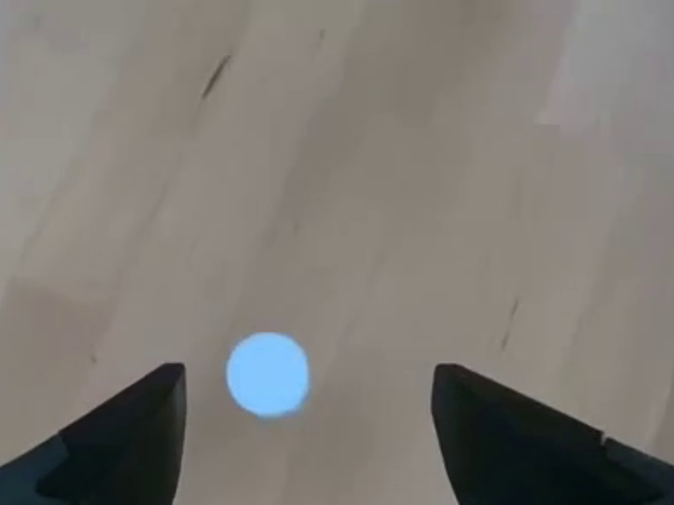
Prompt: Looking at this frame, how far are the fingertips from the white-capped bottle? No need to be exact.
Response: About 68 mm

